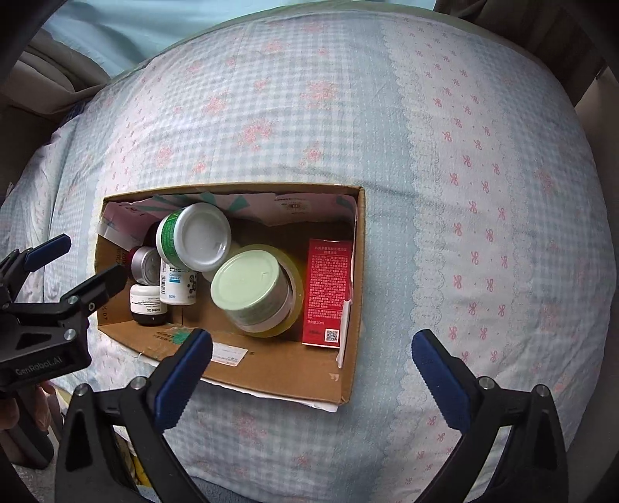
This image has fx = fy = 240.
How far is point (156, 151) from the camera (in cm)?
30.9
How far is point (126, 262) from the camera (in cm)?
25.6
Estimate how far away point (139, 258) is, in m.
0.247
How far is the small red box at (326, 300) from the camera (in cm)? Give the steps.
Actual size: about 10.0 cm
Edge pixels: (324, 346), (330, 241)
Apparent size = sqrt((330 - 324)^2 + (346 - 241)^2) = 105 px
Depth = focal length * actual size / apparent size = 240 * 10.0 / 105 = 22.9 cm
